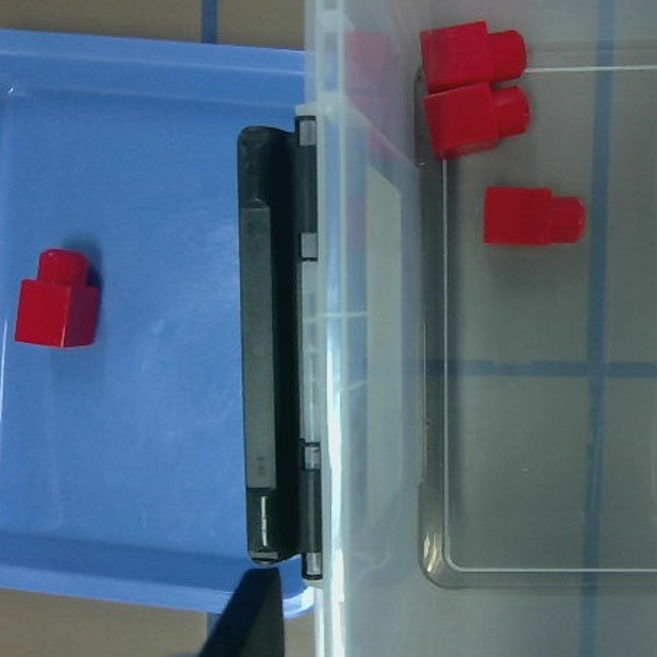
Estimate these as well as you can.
(1) Need the vertical delta between the gripper's pointing axis and the black latch seen at (277, 161) in tool coordinates. No need to be exact.
Solution: 114 millimetres up in the wrist view.
(2) teleop check: sideways distance from claw to the black latch seen at (277, 161)? No need to be exact.
Solution: Estimate: 73 millimetres left.
(3) if the hand moves 200 millimetres straight ahead, does it still fall short of the black latch seen at (277, 161)
Write 1 for yes and 0 for no.
Solution: 0
